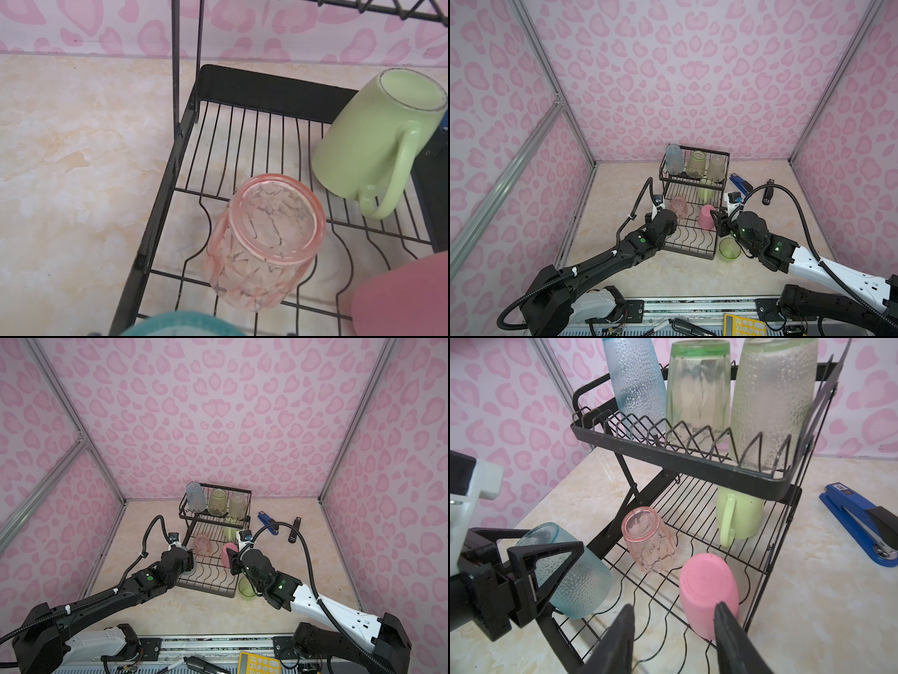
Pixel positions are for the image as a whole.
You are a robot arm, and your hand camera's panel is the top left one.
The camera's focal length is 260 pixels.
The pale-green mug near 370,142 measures 75 millimetres across.
